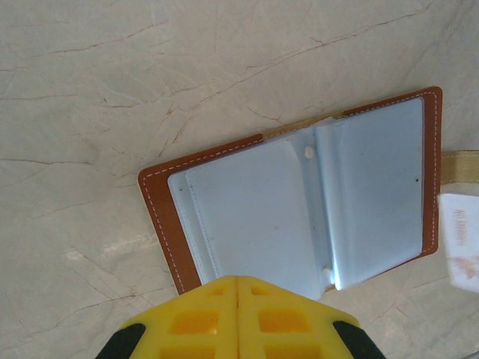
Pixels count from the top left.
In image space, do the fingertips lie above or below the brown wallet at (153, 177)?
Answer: below
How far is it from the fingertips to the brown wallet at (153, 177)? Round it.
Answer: 0.06 metres
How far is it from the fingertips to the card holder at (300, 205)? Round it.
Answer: 0.06 metres
